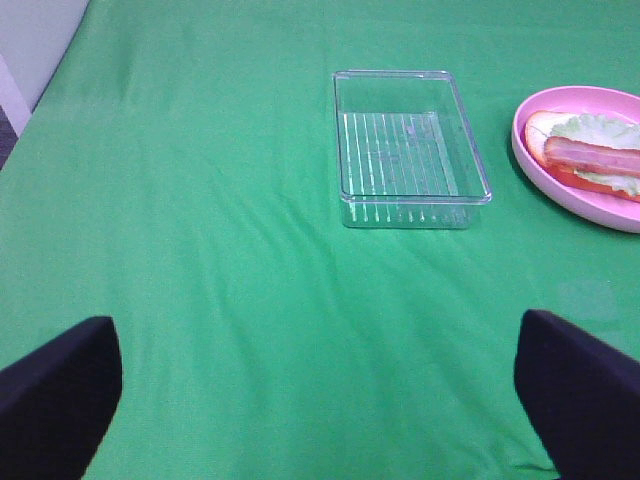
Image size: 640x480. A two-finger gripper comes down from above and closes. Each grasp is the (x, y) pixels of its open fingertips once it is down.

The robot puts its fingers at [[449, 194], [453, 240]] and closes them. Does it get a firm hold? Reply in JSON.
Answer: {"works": true}

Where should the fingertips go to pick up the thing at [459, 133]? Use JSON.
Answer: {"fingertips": [[427, 127], [475, 121]]}

